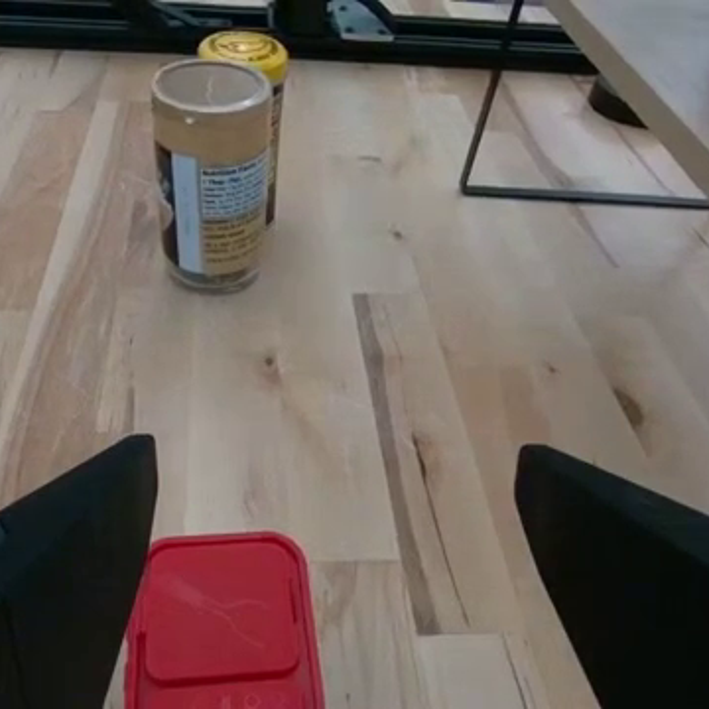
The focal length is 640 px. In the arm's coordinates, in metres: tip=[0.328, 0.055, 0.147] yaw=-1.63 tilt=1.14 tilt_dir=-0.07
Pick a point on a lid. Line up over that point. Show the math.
Lid: pixel (249, 48)
Where the gripper would land: (310, 640)
Offset right in the picture ≈ -0.026 m
Offset up in the picture ≈ 0.295 m
Picture right, in the arm's axes = (cos(yaw), sin(yaw)) = (cos(-1.63), sin(-1.63)) = (-0.059, -0.998)
Picture up, in the arm's axes = (-sin(yaw), cos(yaw)) = (0.998, -0.059)
Move = offset right · picture right + offset up · picture up = -0.026 · (-0.059, -0.998) + 0.295 · (0.998, -0.059) = (0.296, 0.009) m
Goal = tip + move = (0.328, 0.055) + (0.296, 0.009) = (0.624, 0.064) m
Length of the move = √(0.296² + 0.009²) = 0.296 m
Lined up before the move (within 0.02 m)? 0.296 ≥ 0.02, so no
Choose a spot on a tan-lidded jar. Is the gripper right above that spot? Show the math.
Tan-lidded jar: pixel (209, 95)
Where the gripper would land: (310, 640)
Offset right in the picture ≈ -0.043 m
Offset up in the picture ≈ 0.241 m
Picture right, in the arm's axes = (cos(yaw), sin(yaw)) = (cos(-1.63), sin(-1.63)) = (-0.059, -0.998)
Picture up, in the arm's axes = (-sin(yaw), cos(yaw)) = (0.998, -0.059)
Move = offset right · picture right + offset up · picture up = -0.043 · (-0.059, -0.998) + 0.241 · (0.998, -0.059) = (0.243, 0.029) m
Goal = tip + move = (0.328, 0.055) + (0.243, 0.029) = (0.571, 0.084) m
Length of the move = √(0.243² + 0.029²) = 0.245 m
Lined up (within 0.02 m)? 0.245 ≥ 0.02, so no
